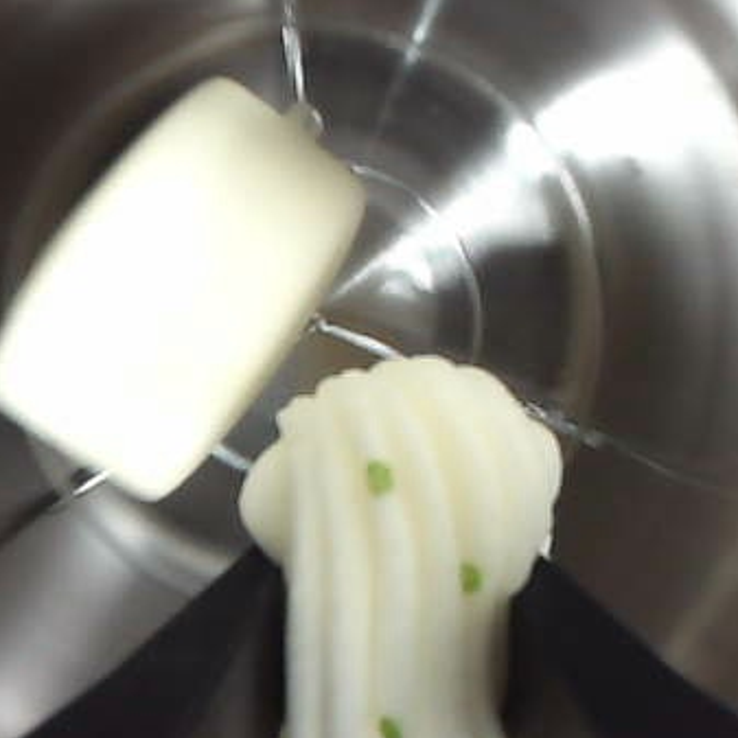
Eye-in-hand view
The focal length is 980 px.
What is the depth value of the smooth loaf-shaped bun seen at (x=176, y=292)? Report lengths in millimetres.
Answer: Approx. 137 millimetres.
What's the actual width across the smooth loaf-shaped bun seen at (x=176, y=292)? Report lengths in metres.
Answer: Approx. 0.036 metres.
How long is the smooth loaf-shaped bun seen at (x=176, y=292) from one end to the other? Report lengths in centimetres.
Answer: Approx. 6.2 centimetres.
